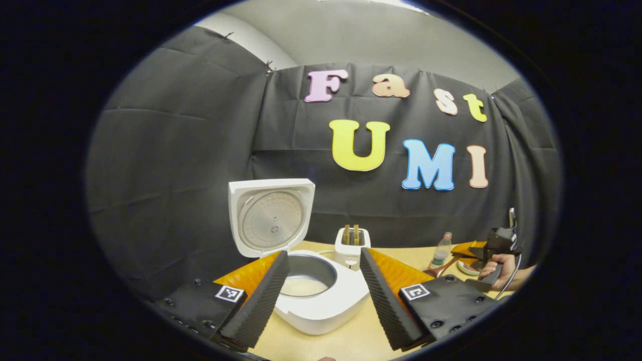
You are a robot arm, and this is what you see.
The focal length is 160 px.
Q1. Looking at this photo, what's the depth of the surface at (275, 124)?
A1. 100.9 cm.

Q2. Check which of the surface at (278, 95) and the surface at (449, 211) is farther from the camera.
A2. The surface at (278, 95).

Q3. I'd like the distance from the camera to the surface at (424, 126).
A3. 79.5 cm.

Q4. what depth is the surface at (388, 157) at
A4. 87.0 cm.

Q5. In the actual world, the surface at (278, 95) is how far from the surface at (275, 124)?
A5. 30.3 cm.

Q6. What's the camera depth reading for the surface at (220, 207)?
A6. 77.5 cm.

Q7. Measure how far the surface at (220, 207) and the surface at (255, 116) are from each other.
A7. 74.7 cm.

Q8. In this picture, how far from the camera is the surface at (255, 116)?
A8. 99.4 cm.

